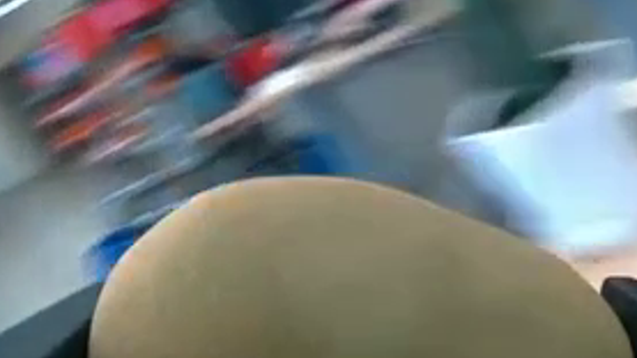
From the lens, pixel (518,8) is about 59 cm away.
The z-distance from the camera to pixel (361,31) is 239 cm.
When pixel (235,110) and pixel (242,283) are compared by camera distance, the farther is pixel (235,110).
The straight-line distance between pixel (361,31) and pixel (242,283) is 237 cm.
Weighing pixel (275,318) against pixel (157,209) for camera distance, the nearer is pixel (275,318).
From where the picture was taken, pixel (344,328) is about 8 cm away.
